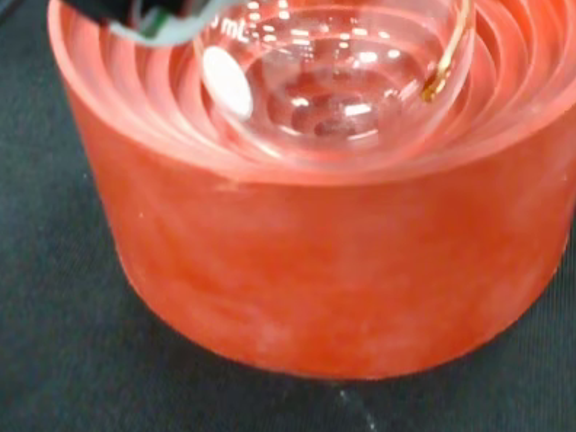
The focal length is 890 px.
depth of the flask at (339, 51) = 14.3 centimetres.
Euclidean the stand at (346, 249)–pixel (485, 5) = 6.5 centimetres.
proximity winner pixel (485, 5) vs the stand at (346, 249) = The stand at (346, 249).
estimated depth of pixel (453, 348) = 15.2 centimetres.
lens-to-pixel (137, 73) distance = 15.2 centimetres.
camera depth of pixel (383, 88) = 14.5 centimetres.
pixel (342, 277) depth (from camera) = 13.3 centimetres.
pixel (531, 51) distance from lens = 15.2 centimetres.
